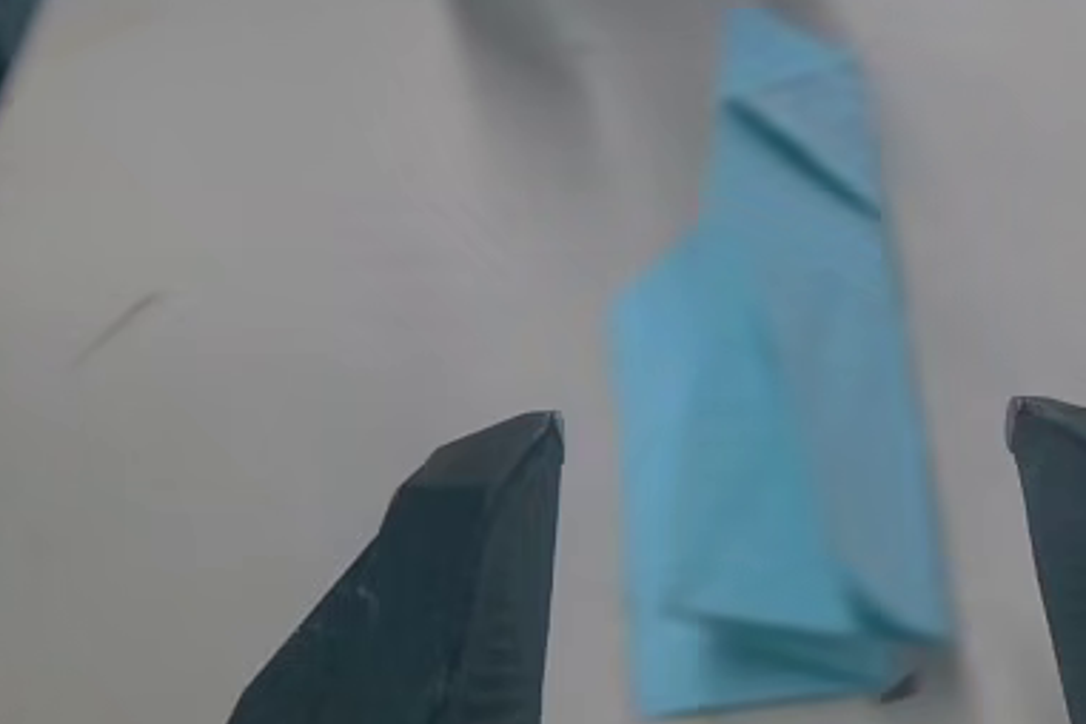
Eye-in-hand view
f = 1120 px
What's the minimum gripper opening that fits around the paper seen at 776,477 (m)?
0.047 m wide.
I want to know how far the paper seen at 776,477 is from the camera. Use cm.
It's roughly 16.2 cm from the lens.
